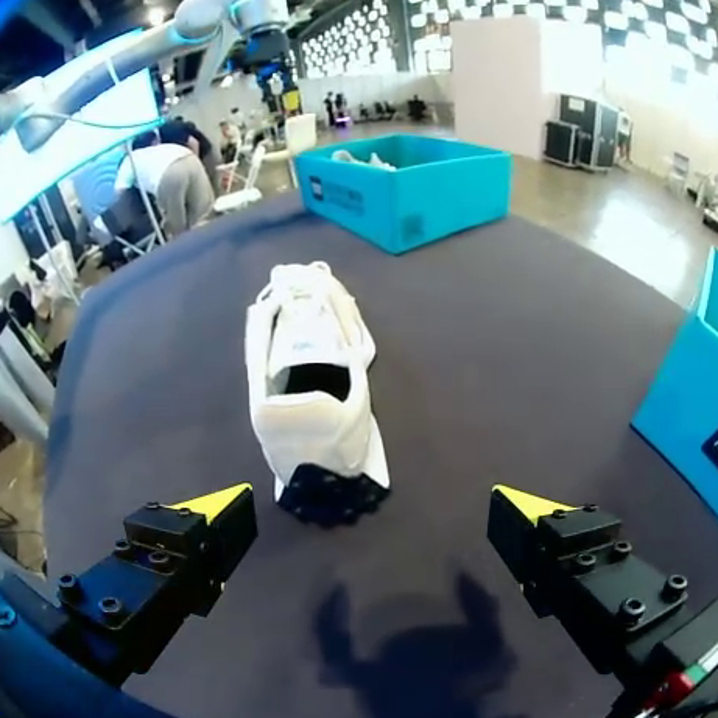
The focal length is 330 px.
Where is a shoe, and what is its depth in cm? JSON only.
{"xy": [309, 340], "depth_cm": 25.1}
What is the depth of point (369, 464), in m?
0.242
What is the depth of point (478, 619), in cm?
17.5
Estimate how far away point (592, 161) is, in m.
3.694
